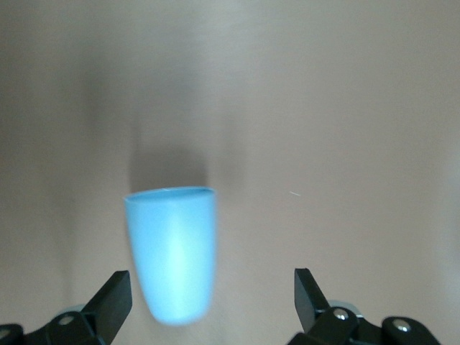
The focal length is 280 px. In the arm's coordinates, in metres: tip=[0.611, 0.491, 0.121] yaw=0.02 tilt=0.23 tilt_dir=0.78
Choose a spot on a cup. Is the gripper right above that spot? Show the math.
Cup: at (172, 251)
Going straight down, the gripper lands at: (205, 253)
Offset right in the image ≈ -0.025 m
Offset up in the image ≈ 0.004 m
Image right, in the arm's axes = (cos(yaw), sin(yaw)) = (cos(0.02), sin(0.02)) = (1.000, 0.020)
Image up, in the arm's axes = (-sin(yaw), cos(yaw)) = (-0.020, 1.000)
Move = offset right * image right + offset up * image up = -0.025 * (1.000, 0.020) + 0.004 * (-0.020, 1.000) = (-0.025, 0.004) m
Target = tip + move = (0.611, 0.491) + (-0.025, 0.004) = (0.586, 0.495) m
Length of the move = sqrt((-0.025)^2 + 0.004^2) = 0.025 m
Lined up (within 0.02 m)? 0.025 >= 0.02, so no
